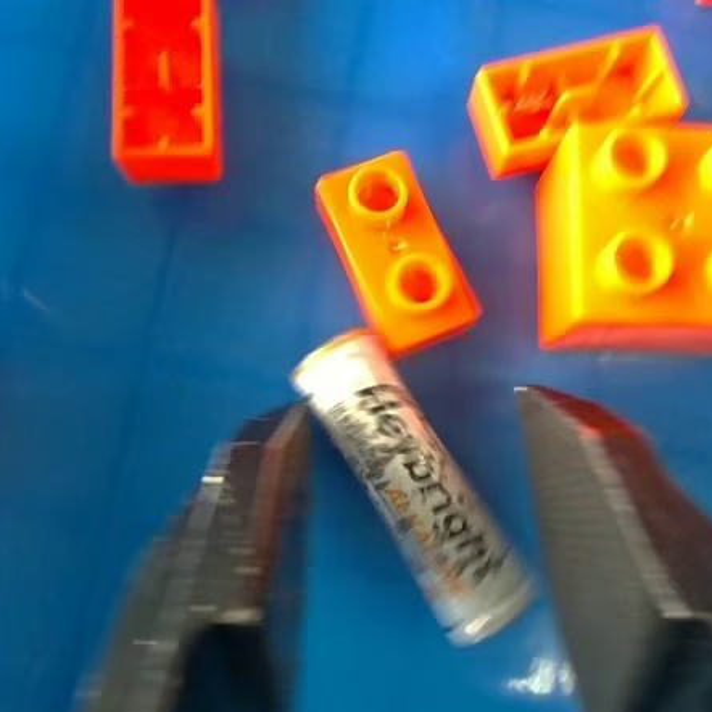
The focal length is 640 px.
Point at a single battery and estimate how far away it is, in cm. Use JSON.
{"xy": [409, 482], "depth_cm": 9.2}
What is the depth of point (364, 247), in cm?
10.2
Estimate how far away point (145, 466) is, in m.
0.10
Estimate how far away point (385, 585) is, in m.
0.10
